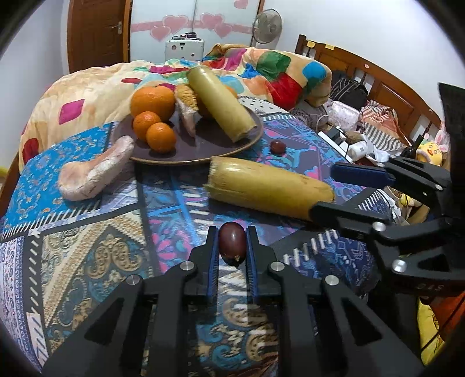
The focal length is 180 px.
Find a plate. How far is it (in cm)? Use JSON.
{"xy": [210, 141], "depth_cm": 20.2}
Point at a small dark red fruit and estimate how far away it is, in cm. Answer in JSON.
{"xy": [231, 235], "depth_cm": 11.4}
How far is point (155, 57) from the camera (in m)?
1.398
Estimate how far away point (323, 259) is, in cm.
12.1
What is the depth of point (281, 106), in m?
0.572
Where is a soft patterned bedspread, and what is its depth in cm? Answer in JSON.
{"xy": [104, 93], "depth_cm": 36.7}
